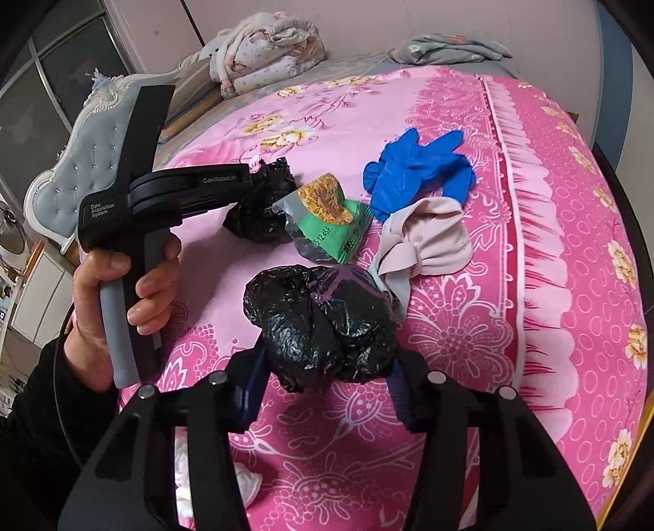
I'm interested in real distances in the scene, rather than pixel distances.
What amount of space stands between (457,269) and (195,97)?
1715mm

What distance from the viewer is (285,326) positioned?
95mm

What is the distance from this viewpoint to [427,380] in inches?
2.91

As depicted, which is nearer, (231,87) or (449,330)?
(449,330)

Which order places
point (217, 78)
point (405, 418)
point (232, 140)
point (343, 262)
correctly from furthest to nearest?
1. point (217, 78)
2. point (232, 140)
3. point (343, 262)
4. point (405, 418)

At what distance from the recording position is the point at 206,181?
0.14 metres

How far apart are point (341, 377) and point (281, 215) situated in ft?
0.44

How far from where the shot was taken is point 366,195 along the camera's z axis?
22.2 cm

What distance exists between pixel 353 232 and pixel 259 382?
0.11 metres

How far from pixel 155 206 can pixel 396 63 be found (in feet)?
3.70

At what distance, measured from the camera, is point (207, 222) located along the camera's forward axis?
0.28 meters

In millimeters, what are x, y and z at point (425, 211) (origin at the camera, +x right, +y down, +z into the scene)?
(56, -31, 137)

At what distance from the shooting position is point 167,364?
155 millimetres

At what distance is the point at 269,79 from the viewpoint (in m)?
1.10

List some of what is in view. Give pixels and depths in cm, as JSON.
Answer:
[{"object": "beige cloth", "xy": [424, 240], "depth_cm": 13.6}, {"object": "snack wrapper", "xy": [327, 220], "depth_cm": 15.5}]

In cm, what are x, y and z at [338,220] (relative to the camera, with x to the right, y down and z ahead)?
(0.6, -2.9, 16.0)

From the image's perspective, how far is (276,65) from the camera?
103.6 cm

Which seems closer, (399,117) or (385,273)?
(385,273)
